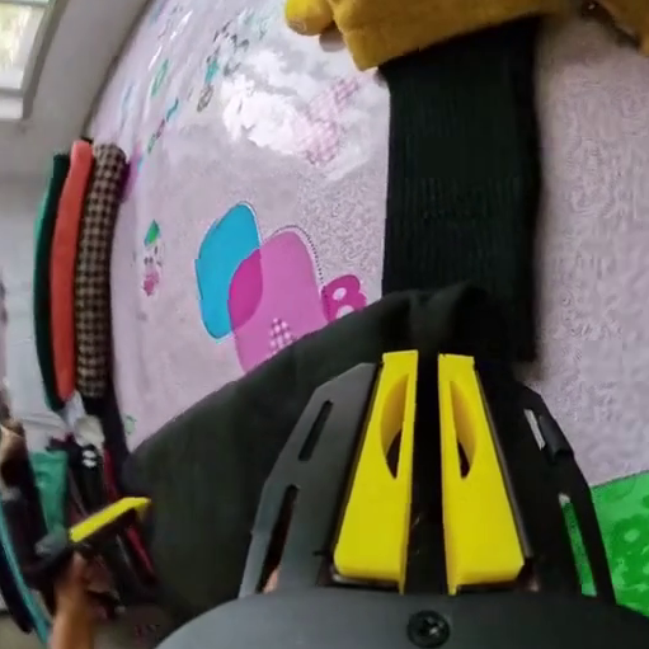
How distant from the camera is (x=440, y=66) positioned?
0.193 metres

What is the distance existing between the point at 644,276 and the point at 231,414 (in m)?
0.294

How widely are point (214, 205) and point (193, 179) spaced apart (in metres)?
0.098

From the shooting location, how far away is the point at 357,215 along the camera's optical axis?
258 millimetres

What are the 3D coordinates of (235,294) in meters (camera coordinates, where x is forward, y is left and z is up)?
(0.377, 0.095, 0.033)

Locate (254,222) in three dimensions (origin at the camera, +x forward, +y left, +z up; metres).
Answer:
(0.355, 0.073, 0.102)

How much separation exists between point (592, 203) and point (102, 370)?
3.162ft

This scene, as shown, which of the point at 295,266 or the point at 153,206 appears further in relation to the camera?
the point at 153,206

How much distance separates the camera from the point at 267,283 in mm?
337

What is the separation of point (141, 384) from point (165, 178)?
1.179 feet

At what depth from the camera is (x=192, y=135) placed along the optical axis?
513 mm

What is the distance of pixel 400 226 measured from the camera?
8.43 inches

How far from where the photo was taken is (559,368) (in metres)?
0.157

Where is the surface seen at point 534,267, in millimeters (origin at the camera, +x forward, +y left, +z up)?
(166, -111, 33)

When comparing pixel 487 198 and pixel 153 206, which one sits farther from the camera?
pixel 153 206

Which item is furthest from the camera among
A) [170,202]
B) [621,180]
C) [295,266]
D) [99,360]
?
[99,360]

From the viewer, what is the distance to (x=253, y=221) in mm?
357

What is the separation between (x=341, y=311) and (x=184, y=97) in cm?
57.4

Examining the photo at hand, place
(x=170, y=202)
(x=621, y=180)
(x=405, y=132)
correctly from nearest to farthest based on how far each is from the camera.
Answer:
1. (x=621, y=180)
2. (x=405, y=132)
3. (x=170, y=202)

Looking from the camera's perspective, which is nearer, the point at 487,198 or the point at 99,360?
the point at 487,198

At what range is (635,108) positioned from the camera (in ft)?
0.391

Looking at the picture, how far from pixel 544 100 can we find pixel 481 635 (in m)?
0.239

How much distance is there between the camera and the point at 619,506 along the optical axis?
0.127 m
